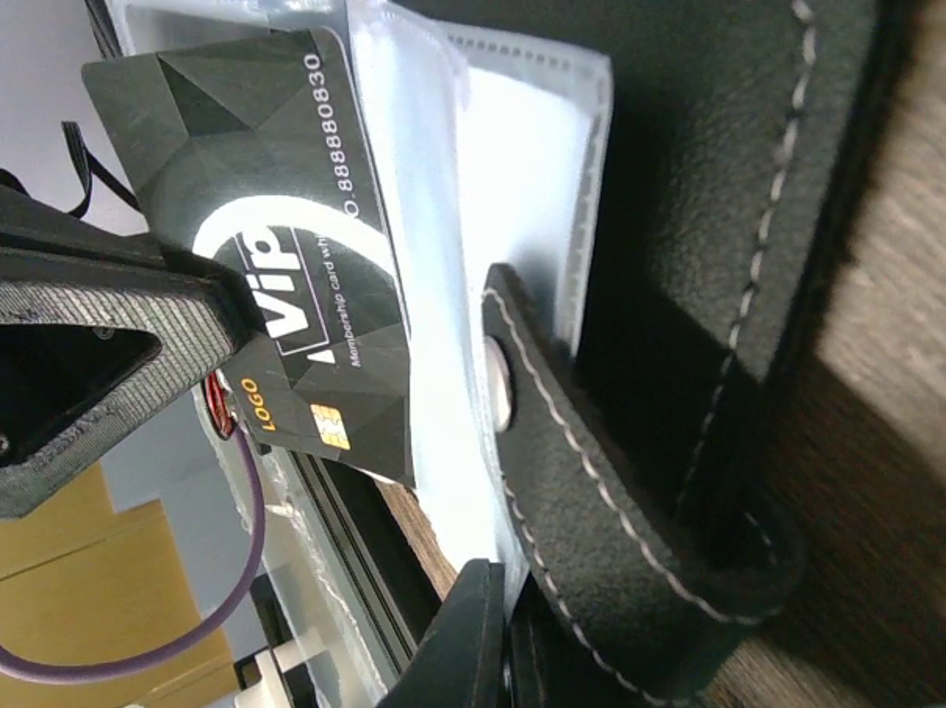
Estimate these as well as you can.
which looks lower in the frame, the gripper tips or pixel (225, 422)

the gripper tips

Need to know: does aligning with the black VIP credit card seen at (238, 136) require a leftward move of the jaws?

yes

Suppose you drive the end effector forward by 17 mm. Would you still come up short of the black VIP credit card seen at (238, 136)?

yes

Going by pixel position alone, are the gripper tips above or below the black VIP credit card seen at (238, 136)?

below

